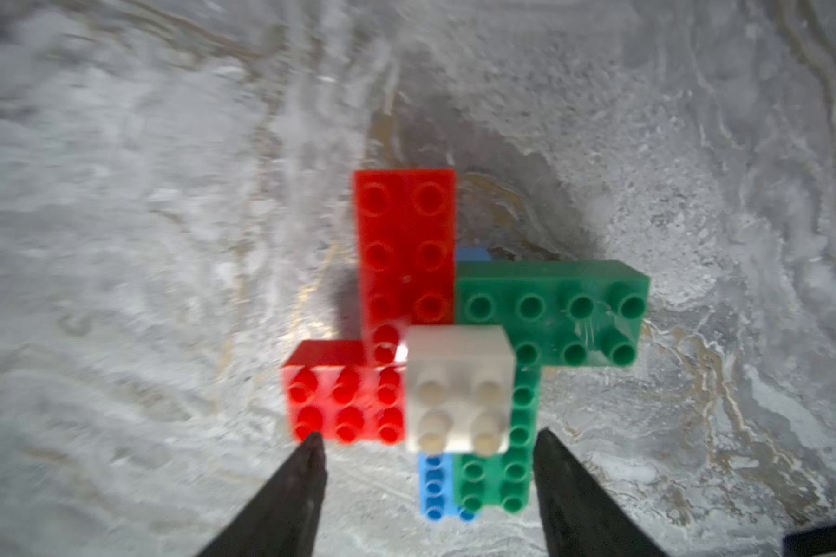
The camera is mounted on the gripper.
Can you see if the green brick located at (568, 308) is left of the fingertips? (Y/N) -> N
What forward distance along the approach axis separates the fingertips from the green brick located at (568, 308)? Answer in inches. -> About 1.0 in.
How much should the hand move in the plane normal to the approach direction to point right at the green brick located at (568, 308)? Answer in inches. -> Right by 1.7 in, then up by 1.3 in.
